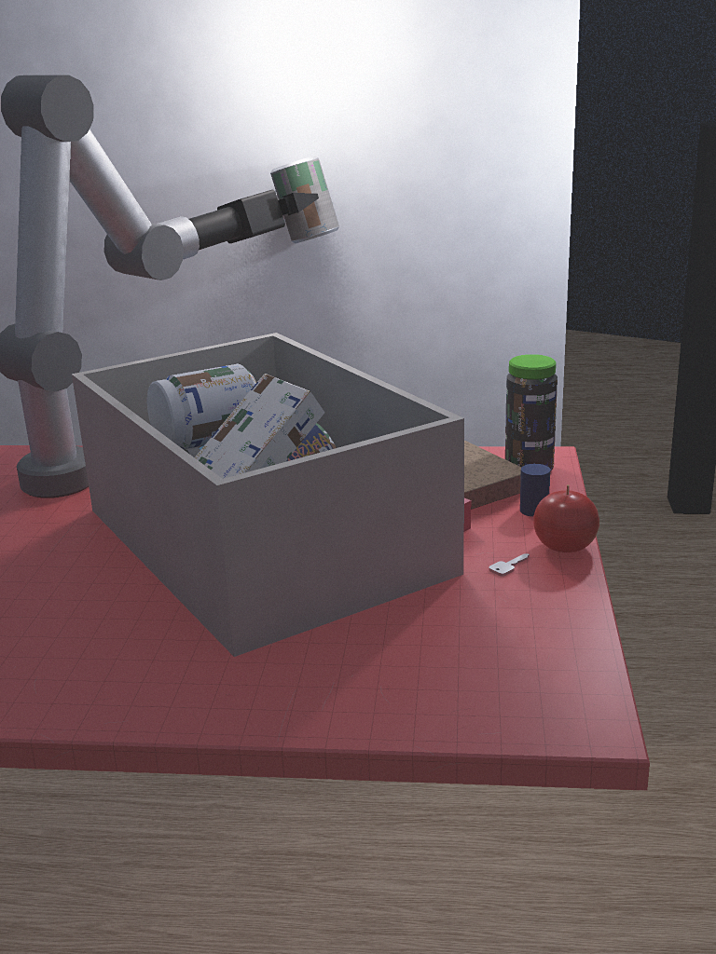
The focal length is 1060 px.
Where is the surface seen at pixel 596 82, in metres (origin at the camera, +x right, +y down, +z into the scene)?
(0.934, -1.548, 4.147)

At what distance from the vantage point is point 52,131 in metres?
1.166

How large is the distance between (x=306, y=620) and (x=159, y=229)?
2.044 feet

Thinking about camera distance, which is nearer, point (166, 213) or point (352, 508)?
point (352, 508)

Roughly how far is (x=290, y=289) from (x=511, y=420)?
53.3 cm

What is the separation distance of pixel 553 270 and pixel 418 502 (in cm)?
72.1

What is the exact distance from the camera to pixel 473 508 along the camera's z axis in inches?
47.92

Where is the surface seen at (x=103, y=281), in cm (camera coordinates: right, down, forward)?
(-40.5, -31.0, 168.1)

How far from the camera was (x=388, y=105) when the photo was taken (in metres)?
1.532

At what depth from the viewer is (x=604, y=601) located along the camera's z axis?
3.345ft

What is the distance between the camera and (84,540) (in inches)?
46.48

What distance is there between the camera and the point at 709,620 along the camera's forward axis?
2.402 meters

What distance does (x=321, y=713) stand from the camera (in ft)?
2.865

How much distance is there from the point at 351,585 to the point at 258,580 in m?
0.102

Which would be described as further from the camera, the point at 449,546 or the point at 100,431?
the point at 100,431

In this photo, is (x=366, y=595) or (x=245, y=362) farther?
(x=245, y=362)

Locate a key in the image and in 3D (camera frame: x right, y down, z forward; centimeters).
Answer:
(507, 566), at (15.3, 9.2, 108.2)

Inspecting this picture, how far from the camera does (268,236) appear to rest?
162.5 cm
